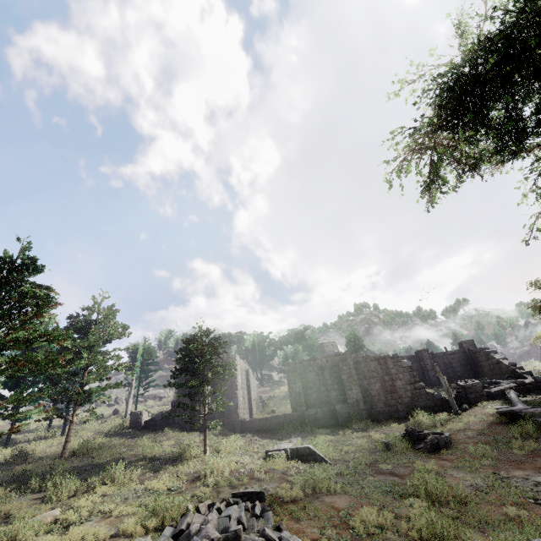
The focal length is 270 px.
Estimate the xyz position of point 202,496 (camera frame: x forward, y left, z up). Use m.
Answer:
(10.16, 2.55, -8.49)

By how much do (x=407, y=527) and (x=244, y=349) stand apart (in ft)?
206

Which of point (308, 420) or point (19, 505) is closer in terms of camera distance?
point (19, 505)

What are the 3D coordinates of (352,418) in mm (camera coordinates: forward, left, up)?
(22359, -6743, -12263)

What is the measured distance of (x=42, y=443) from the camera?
22.5m

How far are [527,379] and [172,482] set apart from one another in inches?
1057

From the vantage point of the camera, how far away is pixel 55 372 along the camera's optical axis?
18344mm

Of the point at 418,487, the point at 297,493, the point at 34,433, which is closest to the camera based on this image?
the point at 297,493

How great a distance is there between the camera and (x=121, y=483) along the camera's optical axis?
448 inches

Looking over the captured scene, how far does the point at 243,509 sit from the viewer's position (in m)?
8.41

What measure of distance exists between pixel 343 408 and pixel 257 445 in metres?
9.08

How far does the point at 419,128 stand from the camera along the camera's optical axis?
459 cm

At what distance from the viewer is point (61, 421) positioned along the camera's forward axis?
123 feet

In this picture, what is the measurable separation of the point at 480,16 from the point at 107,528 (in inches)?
576

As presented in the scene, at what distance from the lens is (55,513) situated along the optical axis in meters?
9.07

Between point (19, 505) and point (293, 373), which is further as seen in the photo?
point (293, 373)

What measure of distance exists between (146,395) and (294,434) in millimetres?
47194

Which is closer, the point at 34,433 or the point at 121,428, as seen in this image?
the point at 121,428

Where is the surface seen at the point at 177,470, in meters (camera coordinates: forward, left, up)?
(13.60, 4.70, -10.05)

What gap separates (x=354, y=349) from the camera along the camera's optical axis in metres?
49.7

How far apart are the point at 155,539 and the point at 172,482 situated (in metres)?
4.26

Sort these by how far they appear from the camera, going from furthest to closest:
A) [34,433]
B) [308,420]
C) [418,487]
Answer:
[34,433] > [308,420] > [418,487]

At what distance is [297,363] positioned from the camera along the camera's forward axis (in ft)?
85.6
